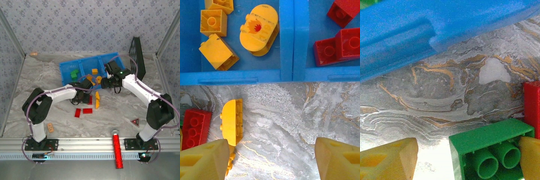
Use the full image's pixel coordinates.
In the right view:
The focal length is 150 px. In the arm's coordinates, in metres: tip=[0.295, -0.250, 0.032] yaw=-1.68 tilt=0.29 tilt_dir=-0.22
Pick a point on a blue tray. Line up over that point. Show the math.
Blue tray: pixel (419, 30)
Where the gripper would land: (467, 145)
Offset right in the picture ≈ -0.015 m
Offset up in the picture ≈ 0.060 m
Picture right, in the arm's axes = (cos(yaw), sin(yaw)) = (cos(-1.68), sin(-1.68)) = (-0.109, -0.994)
Picture up, in the arm's axes = (-sin(yaw), cos(yaw)) = (0.994, -0.109)
Move = offset right * picture right + offset up * picture up = -0.015 * (-0.109, -0.994) + 0.060 * (0.994, -0.109) = (0.061, 0.008) m
New position = tip + move = (0.295, -0.250) + (0.061, 0.008) = (0.356, -0.242) m
Distance to move = sqrt(0.061^2 + 0.008^2) = 0.062 m
Lined up to begin with (within 0.02 m)? 0.062 >= 0.02, so no
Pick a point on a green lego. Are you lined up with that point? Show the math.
Green lego: pixel (489, 144)
Where the gripper would land: (467, 145)
Offset right in the picture ≈ 0.012 m
Offset up in the picture ≈ 0.006 m
Picture right, in the arm's axes = (cos(yaw), sin(yaw)) = (cos(-1.68), sin(-1.68)) = (-0.109, -0.994)
Picture up, in the arm's axes = (-sin(yaw), cos(yaw)) = (0.994, -0.109)
Move = offset right * picture right + offset up * picture up = 0.012 * (-0.109, -0.994) + 0.006 * (0.994, -0.109) = (0.005, -0.013) m
New position = tip + move = (0.295, -0.250) + (0.005, -0.013) = (0.300, -0.263) m
Distance to move = sqrt(0.005^2 + (-0.013)^2) = 0.014 m
Lined up (within 0.02 m)? 0.014 < 0.02, so yes
